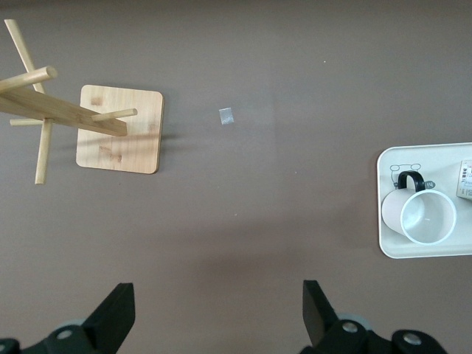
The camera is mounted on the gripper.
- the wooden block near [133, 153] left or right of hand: Left
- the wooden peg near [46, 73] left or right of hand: Left
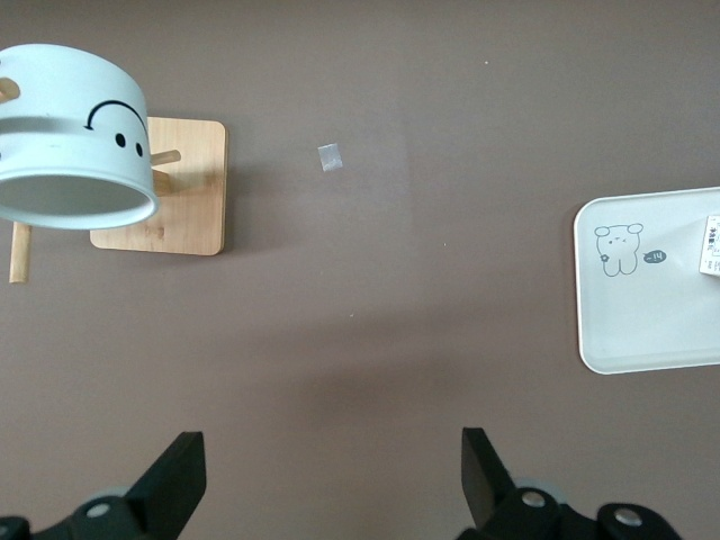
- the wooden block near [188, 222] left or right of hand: Left
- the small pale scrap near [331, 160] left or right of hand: Left
